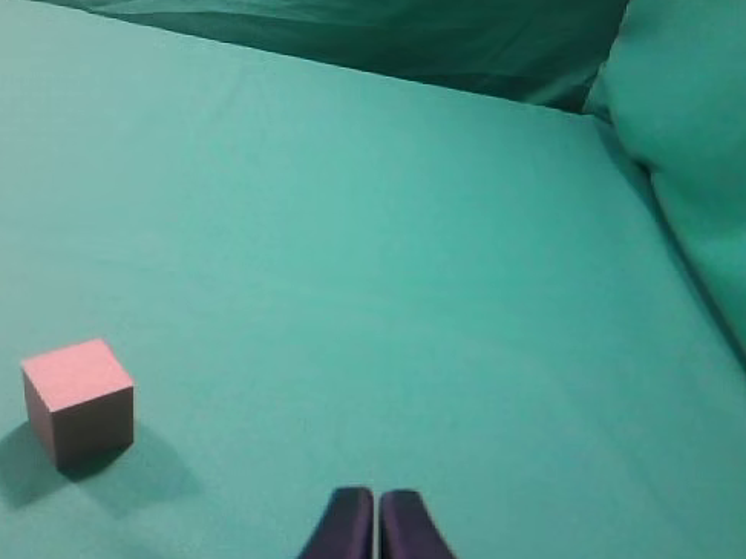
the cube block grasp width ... 4.2 centimetres
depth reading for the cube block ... 26.1 centimetres
